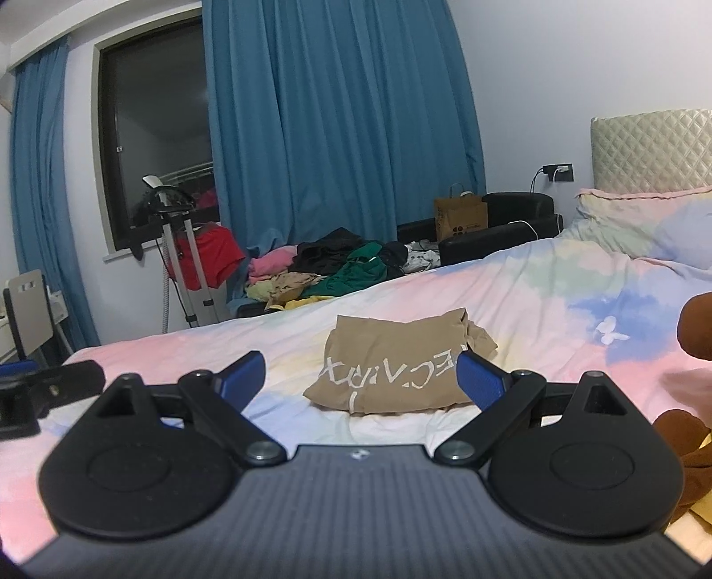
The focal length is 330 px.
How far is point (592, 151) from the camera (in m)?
1.046
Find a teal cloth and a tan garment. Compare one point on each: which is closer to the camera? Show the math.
Teal cloth: at (364, 270), depth ≈ 136.7 cm
Tan garment: at (379, 366), depth ≈ 42.9 cm
Comparison: 42.9 < 136.7
Answer: tan garment
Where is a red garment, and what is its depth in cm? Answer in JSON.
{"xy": [221, 256], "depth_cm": 137.2}
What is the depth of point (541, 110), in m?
1.315
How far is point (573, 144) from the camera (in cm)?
121.3
